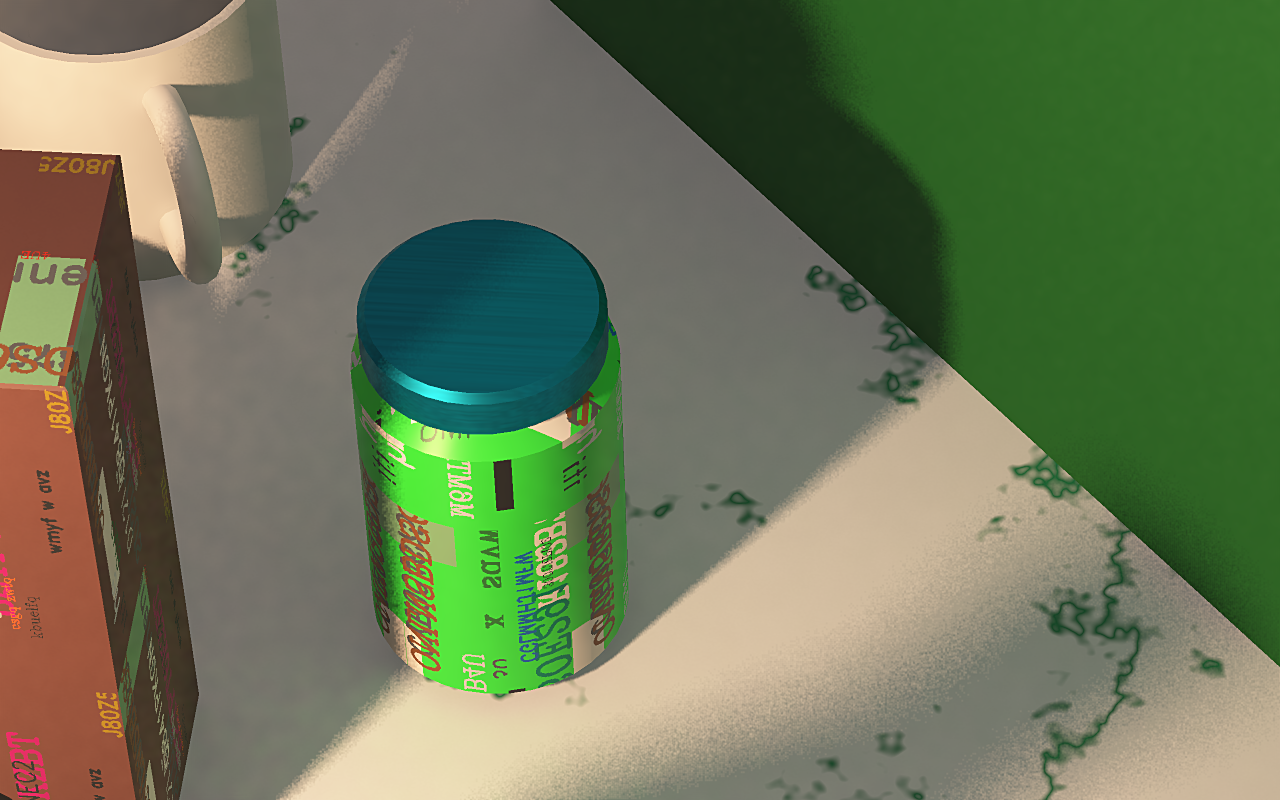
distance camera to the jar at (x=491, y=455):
1.17 metres
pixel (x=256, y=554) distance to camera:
1.28 metres
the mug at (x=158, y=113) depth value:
1.28 metres
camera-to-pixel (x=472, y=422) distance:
1.16 metres
